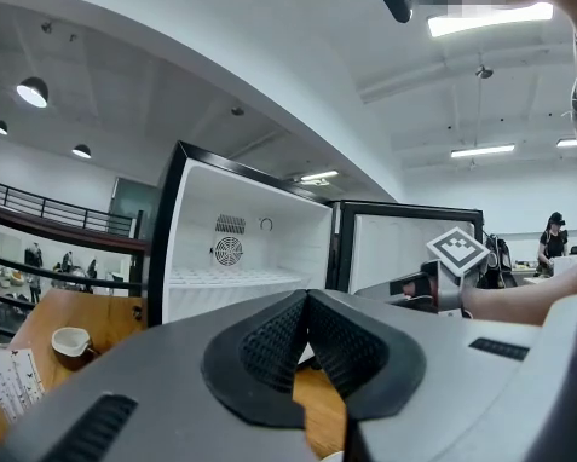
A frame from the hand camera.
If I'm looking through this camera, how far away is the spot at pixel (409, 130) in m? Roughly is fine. The spot at pixel (409, 130) is at a depth of 2.8 m.
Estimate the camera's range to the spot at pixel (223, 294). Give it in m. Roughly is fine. The spot at pixel (223, 294) appears at a camera distance of 0.5 m.
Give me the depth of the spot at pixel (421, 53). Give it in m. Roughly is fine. The camera is separated from the spot at pixel (421, 53) by 1.3 m.
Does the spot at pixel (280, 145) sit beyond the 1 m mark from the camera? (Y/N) Y
